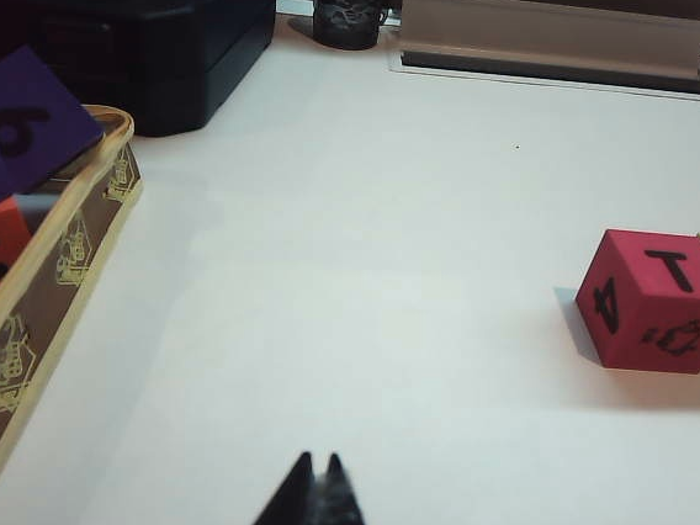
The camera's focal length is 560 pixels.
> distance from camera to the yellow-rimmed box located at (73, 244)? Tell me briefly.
I'd estimate 27.8 centimetres.
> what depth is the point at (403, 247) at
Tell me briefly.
34.3 centimetres.
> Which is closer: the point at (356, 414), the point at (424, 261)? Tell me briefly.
The point at (356, 414) is in front.
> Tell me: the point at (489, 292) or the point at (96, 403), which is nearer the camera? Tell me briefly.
The point at (96, 403), I think.
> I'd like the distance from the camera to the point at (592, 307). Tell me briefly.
29.7 centimetres from the camera.
